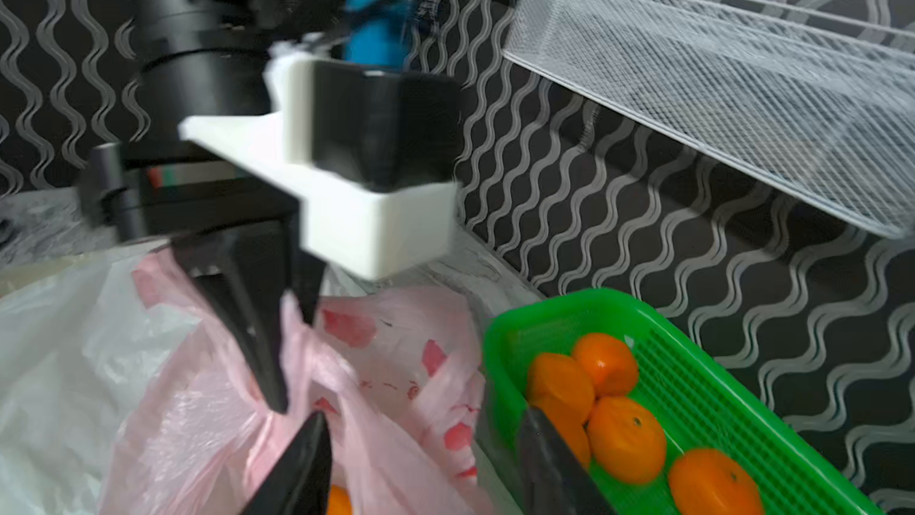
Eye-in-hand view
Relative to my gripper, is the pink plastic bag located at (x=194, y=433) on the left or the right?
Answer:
left
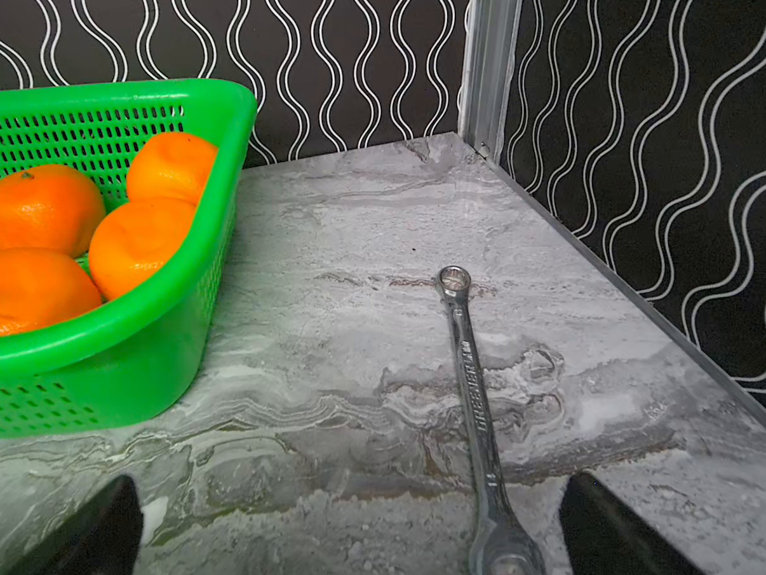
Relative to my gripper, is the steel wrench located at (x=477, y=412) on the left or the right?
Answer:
right
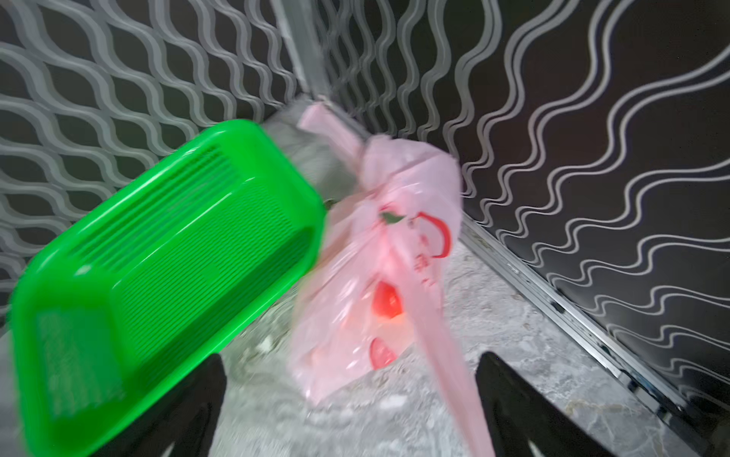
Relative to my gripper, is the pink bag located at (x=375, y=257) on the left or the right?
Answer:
right
